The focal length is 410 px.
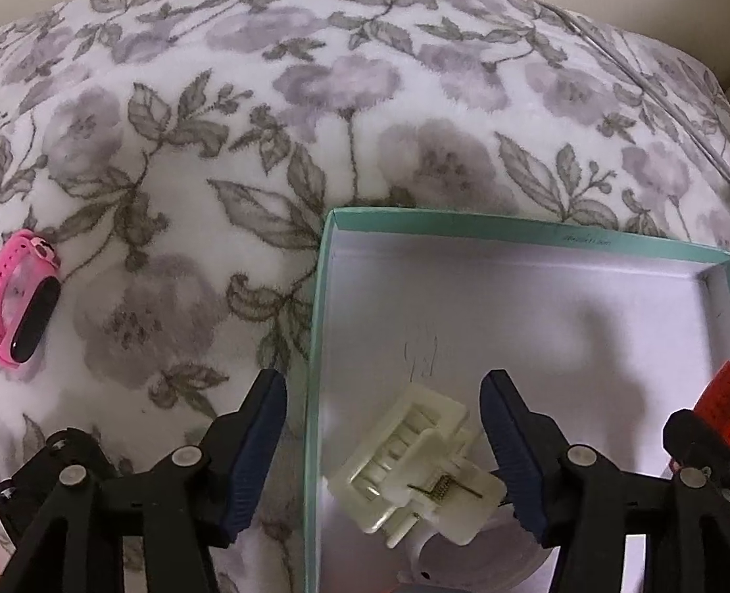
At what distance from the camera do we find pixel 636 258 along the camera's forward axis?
171 millimetres

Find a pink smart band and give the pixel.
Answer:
(20, 305)

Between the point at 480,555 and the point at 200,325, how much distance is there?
147 mm

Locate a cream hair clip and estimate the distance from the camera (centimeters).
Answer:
(413, 464), 10.9 centimeters

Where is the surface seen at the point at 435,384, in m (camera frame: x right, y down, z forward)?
(0.028, 0.035, 0.157)

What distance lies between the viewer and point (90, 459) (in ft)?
0.39

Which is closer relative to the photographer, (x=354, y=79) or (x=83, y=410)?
(x=83, y=410)

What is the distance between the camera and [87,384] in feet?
0.48

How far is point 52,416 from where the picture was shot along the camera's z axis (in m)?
0.14

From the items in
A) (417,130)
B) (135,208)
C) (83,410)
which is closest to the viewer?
(83,410)

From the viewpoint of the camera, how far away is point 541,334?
166 mm

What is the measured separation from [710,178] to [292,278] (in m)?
0.31

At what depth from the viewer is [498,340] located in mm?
164

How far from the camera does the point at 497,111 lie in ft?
0.68

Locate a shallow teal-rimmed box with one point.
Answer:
[541, 235]

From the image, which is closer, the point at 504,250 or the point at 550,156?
the point at 504,250

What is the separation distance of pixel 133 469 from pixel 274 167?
0.15 m

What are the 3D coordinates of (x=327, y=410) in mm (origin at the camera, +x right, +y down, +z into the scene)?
(-15, 44, 151)

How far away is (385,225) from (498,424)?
0.285ft

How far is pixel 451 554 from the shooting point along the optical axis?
0.434 feet
